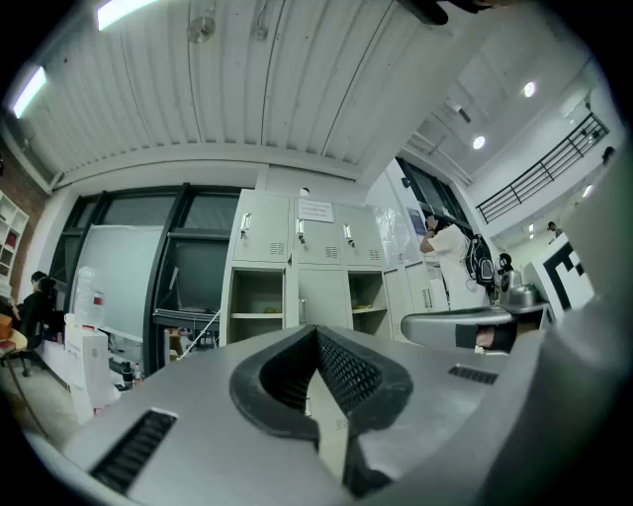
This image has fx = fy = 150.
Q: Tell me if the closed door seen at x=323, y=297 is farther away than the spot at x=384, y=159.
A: no
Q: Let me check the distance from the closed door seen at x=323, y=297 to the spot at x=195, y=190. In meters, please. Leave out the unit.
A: 2.07
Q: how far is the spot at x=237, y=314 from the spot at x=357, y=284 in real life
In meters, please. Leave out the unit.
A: 0.90
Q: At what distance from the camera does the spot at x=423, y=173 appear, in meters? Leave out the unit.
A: 4.16
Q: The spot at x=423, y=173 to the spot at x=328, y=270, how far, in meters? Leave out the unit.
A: 5.71
